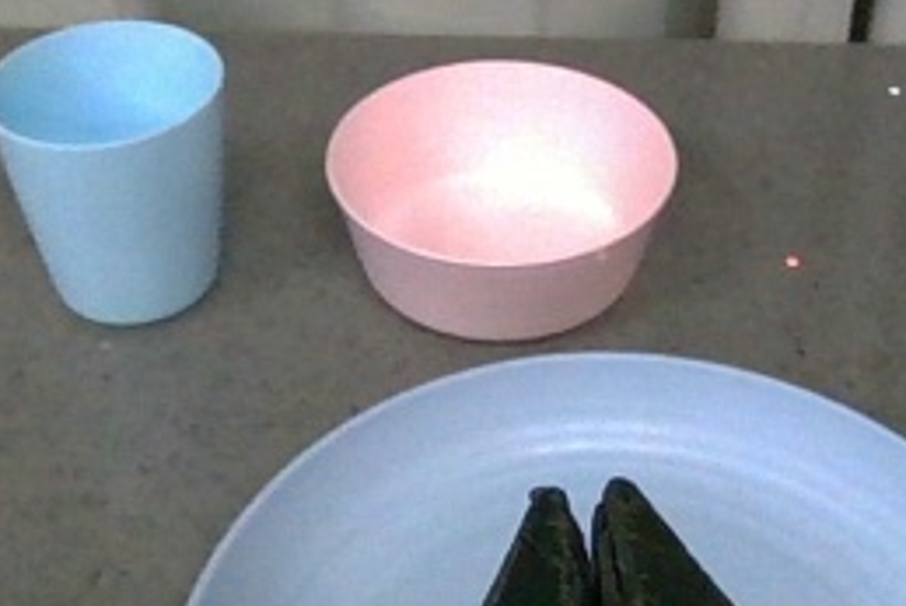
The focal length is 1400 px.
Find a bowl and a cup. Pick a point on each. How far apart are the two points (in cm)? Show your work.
Bowl: at (505, 183), depth ≈ 52.5 cm
Cup: at (99, 113), depth ≈ 47.8 cm
Difference in the image plane ≈ 14.2 cm
Depth difference = 52.5 - 47.8 = 4.7 cm
Straight-line distance = √(difference in the image plane² + depth difference²) = √(14.2² + 4.7²) = 15.0 cm
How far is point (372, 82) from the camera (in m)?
0.61
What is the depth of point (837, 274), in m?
0.50
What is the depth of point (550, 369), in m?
0.41
